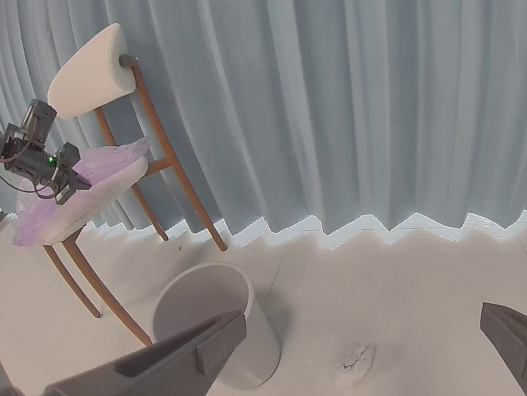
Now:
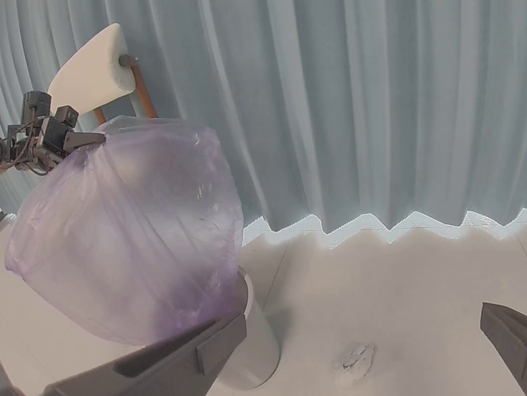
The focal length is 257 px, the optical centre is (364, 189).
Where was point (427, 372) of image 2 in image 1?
[427, 373]
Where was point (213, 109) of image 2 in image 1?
[213, 109]
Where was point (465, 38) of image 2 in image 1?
[466, 39]
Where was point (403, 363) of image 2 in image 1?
[403, 364]
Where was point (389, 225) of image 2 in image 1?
[389, 226]
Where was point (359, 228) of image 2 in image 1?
[359, 228]
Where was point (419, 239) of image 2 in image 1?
[419, 241]
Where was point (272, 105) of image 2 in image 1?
[273, 105]
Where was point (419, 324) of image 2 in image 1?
[419, 325]
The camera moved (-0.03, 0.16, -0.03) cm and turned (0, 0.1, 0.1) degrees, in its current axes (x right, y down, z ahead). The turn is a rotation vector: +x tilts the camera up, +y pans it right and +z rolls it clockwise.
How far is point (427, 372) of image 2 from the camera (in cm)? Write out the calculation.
Same point in image 1: (427, 373)
Lens distortion: too large to triangulate
Depth ≈ 48.3 cm
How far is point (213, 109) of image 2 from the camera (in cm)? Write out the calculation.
Same point in image 1: (213, 109)
Lens distortion: too large to triangulate
Depth ≈ 70.6 cm
